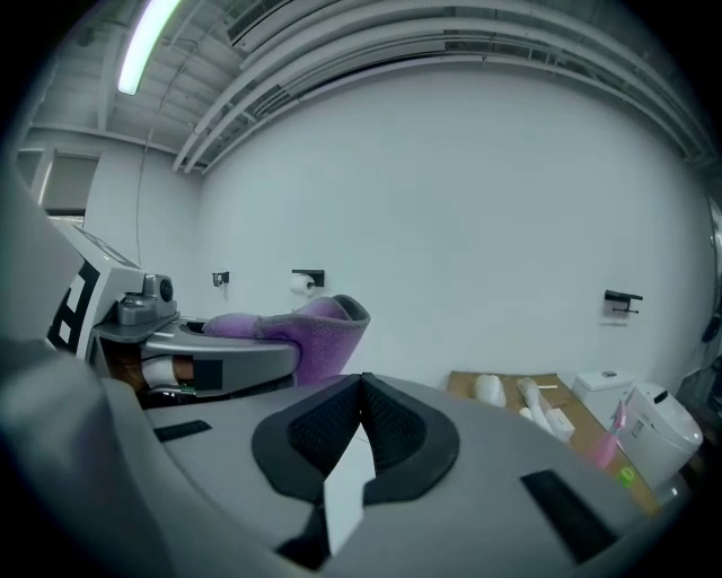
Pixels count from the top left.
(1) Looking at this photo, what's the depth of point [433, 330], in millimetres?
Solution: Roughly 750 millimetres
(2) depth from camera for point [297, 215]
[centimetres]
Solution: Roughly 100.9 centimetres
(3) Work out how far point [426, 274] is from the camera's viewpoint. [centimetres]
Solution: Roughly 74.9 centimetres
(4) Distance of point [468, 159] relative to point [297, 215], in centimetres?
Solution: Roughly 101.5 centimetres
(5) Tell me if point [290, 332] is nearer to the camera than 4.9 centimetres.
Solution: No
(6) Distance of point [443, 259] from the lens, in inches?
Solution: Roughly 28.2 inches
